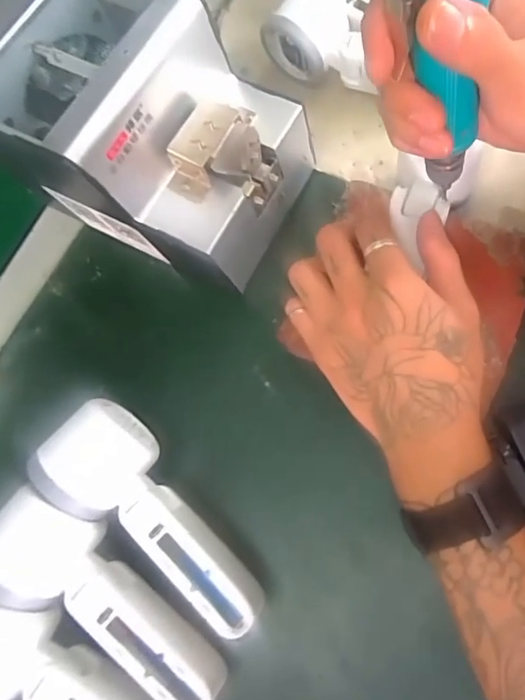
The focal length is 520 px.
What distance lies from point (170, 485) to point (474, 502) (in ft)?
0.692

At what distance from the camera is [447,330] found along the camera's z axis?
26.7cm

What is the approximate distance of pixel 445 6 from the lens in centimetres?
16.6

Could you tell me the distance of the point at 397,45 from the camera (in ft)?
0.641

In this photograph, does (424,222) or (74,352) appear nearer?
(424,222)

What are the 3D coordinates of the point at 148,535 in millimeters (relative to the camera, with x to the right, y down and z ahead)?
(-58, 103, 337)

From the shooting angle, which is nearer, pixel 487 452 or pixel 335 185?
pixel 487 452

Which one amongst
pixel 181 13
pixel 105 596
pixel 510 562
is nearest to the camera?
pixel 510 562

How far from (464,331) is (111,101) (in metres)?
0.228

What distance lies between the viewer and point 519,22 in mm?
193

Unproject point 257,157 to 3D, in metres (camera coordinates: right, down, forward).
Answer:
(0.001, -0.128, 0.333)

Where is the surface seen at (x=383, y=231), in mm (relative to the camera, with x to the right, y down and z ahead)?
(75, -72, 293)

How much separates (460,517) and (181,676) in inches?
6.92

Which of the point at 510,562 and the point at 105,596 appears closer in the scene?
the point at 510,562

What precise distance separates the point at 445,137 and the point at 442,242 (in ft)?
0.252

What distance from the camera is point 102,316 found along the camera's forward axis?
422 mm

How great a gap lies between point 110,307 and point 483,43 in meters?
0.324

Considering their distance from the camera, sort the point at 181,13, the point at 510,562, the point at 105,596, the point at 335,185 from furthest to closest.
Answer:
the point at 335,185
the point at 105,596
the point at 181,13
the point at 510,562

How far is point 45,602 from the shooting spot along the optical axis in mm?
353

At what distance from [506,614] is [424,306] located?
158 mm

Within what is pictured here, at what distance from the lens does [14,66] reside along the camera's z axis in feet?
1.051

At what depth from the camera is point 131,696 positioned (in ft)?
1.097

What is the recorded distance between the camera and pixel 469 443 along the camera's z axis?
0.873 ft
